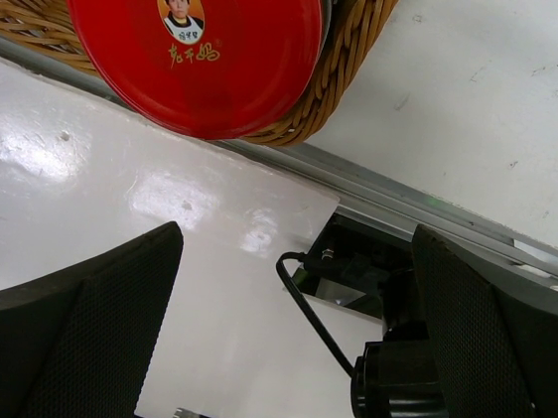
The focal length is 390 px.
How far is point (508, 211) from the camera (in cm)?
29.7
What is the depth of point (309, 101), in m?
0.193
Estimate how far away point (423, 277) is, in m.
0.131
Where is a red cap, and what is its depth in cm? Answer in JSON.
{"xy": [205, 34], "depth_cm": 9.6}
